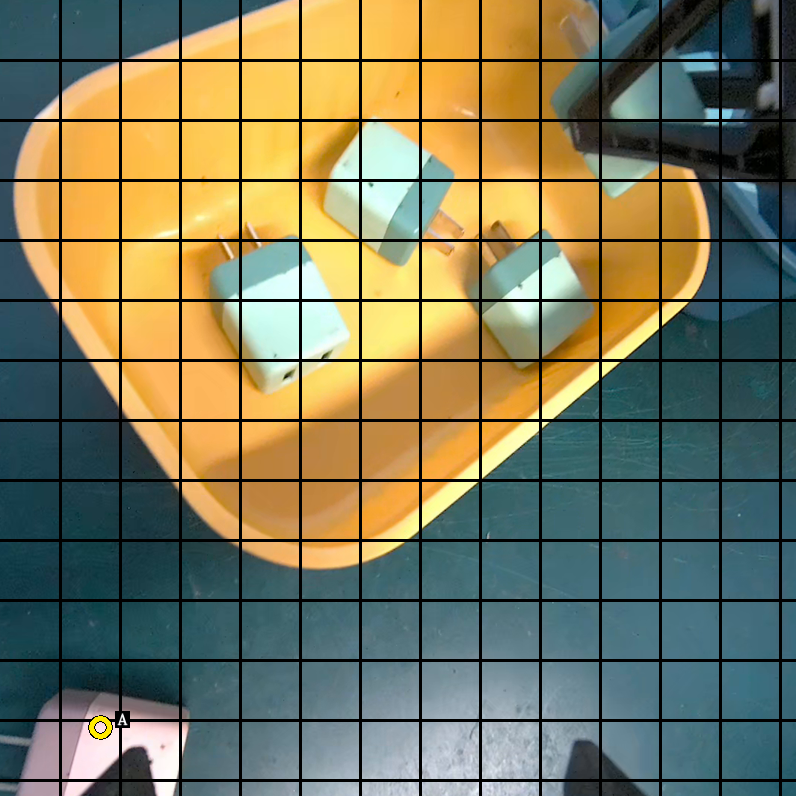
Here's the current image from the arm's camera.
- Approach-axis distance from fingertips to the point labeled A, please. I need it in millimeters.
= 42
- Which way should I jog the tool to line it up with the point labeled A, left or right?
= left
